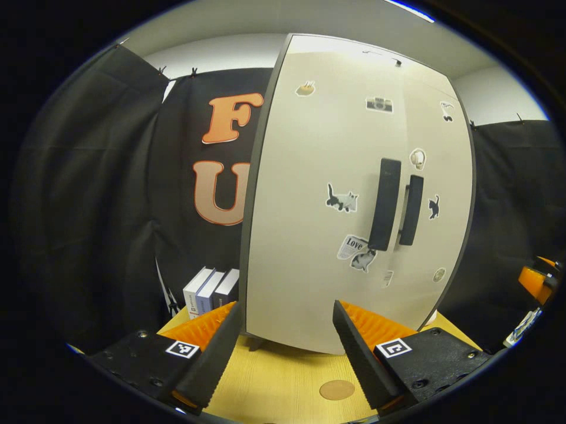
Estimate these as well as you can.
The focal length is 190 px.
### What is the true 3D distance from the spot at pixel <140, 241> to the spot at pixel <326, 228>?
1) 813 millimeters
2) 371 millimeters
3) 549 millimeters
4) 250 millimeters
1

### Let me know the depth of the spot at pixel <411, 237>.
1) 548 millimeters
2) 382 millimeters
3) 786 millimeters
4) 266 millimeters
4

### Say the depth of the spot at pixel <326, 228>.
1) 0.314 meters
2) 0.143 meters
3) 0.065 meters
1

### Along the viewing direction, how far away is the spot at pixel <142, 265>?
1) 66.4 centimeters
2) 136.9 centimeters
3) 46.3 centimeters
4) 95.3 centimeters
1

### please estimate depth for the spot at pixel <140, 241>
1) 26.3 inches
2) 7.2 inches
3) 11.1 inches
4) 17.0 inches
1

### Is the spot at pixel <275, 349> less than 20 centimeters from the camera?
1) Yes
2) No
2

